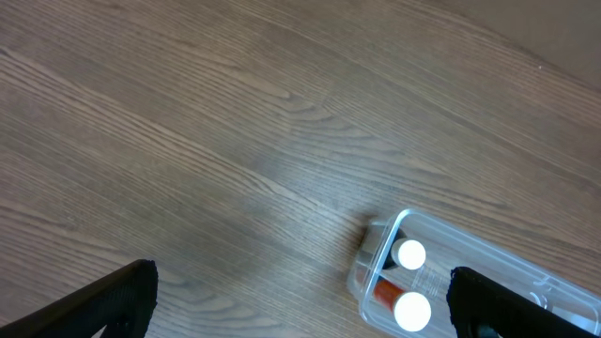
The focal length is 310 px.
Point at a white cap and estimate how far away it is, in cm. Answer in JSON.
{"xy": [411, 305], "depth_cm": 27.8}
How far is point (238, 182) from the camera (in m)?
0.408
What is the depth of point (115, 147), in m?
0.391
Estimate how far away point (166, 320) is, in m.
0.375
